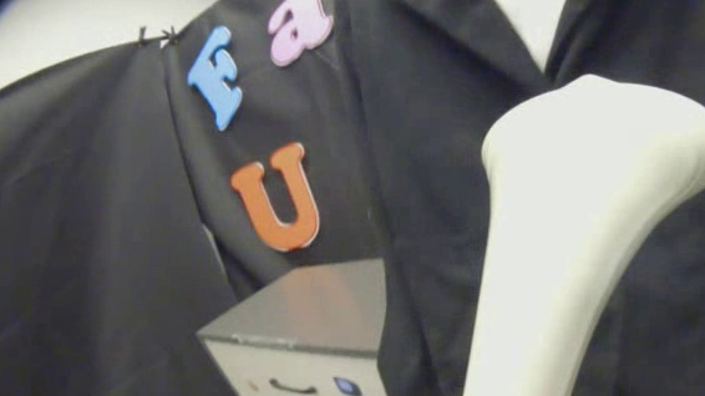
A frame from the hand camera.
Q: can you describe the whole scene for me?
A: black fabric covers most of the view, with a blue f, an orange u and a partly cut off pink letter on it. a box with a grey top and a pale front sits near the bottom, and a big white object with a wide rounded top stands on the right. some pale background shows along the top edge.
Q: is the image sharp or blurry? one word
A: blurry
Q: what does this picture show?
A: colorful letters on black fabric, with a grey-white box below them and a smooth white bone-shaped object on the right.
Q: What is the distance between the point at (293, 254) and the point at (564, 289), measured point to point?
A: about 1.081 m
